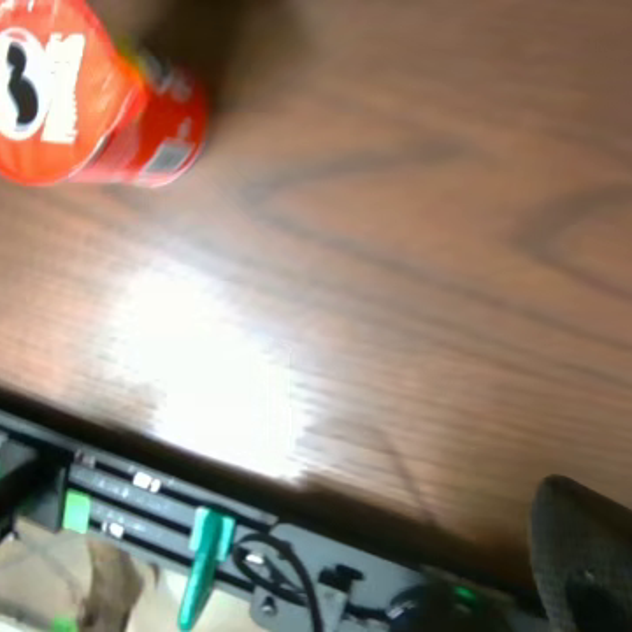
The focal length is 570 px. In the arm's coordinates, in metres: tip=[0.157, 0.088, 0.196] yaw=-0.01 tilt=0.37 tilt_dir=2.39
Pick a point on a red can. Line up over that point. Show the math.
Red can: at (81, 113)
Where the gripper would land: (361, 312)
Offset right in the image ≈ -0.097 m
Offset up in the image ≈ 0.087 m
Image right, in the arm's axes = (cos(yaw), sin(yaw)) = (cos(-0.01), sin(-0.01)) = (1.000, -0.010)
Image up, in the arm's axes = (-sin(yaw), cos(yaw)) = (0.010, 1.000)
Move = offset right × image right + offset up × image up = -0.097 × (1.000, -0.010) + 0.087 × (0.010, 1.000) = (-0.096, 0.088) m
Target = tip + move = (0.157, 0.088) + (-0.096, 0.088) = (0.061, 0.176) m
Distance to move = √((-0.096)² + 0.088²) = 0.130 m
Lined up to begin with (within 0.02 m)? 0.130 ≥ 0.02, so no
